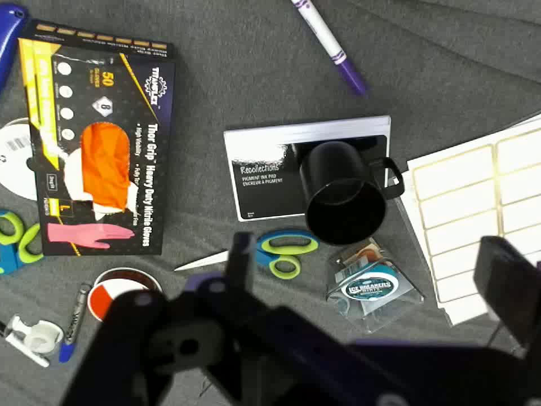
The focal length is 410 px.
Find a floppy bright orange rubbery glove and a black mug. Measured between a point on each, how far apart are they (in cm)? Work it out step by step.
Floppy bright orange rubbery glove: pixel (103, 138), depth: about 40.6 cm
Black mug: pixel (344, 193), depth: about 48.7 cm
Difference across the image: about 25.2 cm
Depth difference = 48.7 - 40.6 = 8.1 cm
Distance = sqrt(difference across the image^2 + depth difference^2) = sqrt(25.2^2 + 8.1^2) = 26.5 cm
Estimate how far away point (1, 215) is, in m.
0.528
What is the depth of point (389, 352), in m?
0.093
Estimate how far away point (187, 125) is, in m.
0.481
